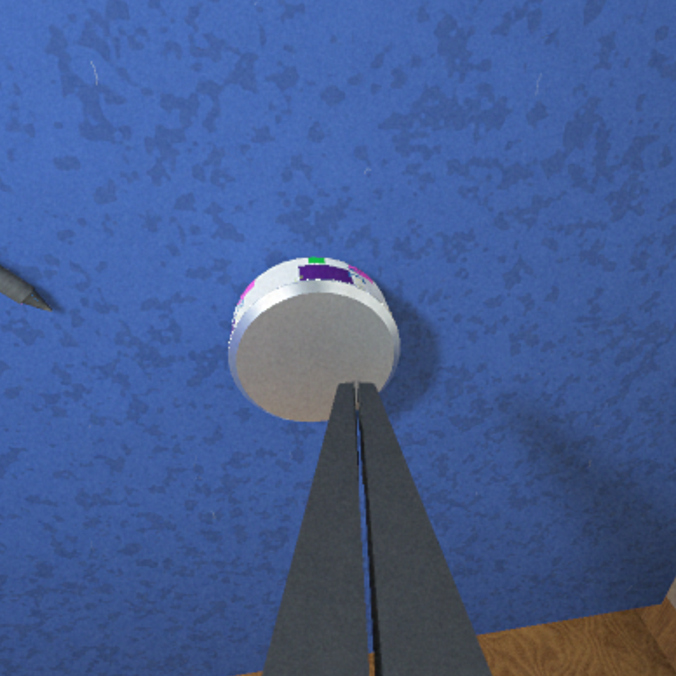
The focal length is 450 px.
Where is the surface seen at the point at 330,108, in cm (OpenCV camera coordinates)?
(-0.4, -10.2, 19.1)

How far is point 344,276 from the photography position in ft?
0.696

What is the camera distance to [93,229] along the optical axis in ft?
0.683

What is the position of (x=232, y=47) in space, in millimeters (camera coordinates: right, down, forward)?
(-43, -119, 174)

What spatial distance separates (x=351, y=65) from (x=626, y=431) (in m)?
0.311

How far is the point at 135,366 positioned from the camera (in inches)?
9.96

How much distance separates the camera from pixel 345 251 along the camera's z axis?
0.754 feet

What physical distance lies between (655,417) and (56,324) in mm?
388

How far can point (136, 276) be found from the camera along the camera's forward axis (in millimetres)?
224

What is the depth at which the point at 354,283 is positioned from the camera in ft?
0.690

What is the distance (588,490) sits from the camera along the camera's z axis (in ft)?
1.201

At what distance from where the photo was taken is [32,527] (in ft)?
1.024
